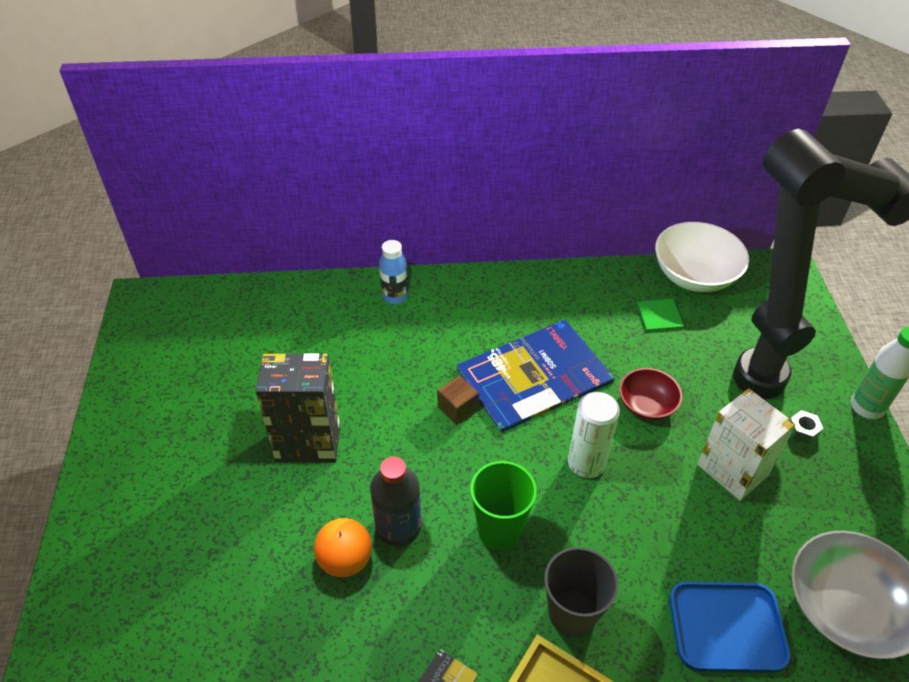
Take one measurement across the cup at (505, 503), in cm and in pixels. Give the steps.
True span ≈ 11.2 cm
Endpoints: (498, 461), (513, 546)
Span in pixels = √((513 - 498)² + (546 - 461)²) = 86 px
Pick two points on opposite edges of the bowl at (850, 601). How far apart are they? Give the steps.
True span ≈ 14.9 cm
Endpoints: (850, 531), (850, 652)
Span in pixels = 652 - 531 = 121 px
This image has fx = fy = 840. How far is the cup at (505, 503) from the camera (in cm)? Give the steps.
Distance from the camera = focal length · true span / span in pixels = 840 · 11.2 / 86 = 109.4 cm
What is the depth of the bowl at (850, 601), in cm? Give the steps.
Distance from the camera = focal length · true span / span in pixels = 840 · 14.9 / 121 = 103.4 cm
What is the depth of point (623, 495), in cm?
114.4
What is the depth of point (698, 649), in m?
1.002
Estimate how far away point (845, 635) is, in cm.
101.3
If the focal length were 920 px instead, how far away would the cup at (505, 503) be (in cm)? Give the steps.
Distance from the camera = focal length · true span / span in pixels = 920 · 11.2 / 86 = 119.8 cm
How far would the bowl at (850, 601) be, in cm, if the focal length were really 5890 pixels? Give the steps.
Distance from the camera = focal length · true span / span in pixels = 5890 · 14.9 / 121 = 725.3 cm
